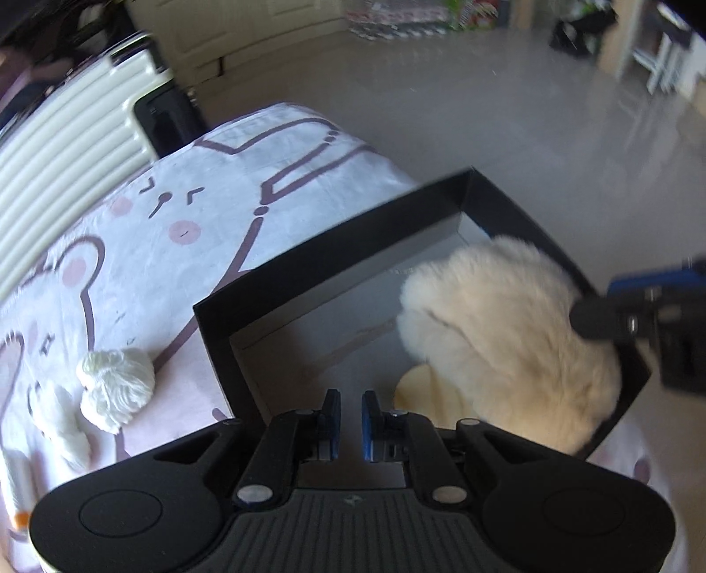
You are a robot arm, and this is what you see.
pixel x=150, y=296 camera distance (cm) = 25.9
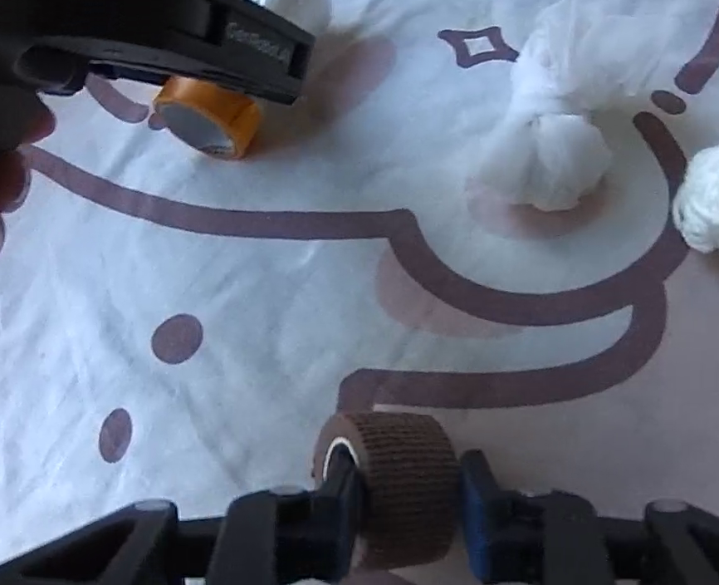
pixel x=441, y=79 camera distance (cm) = 24.2
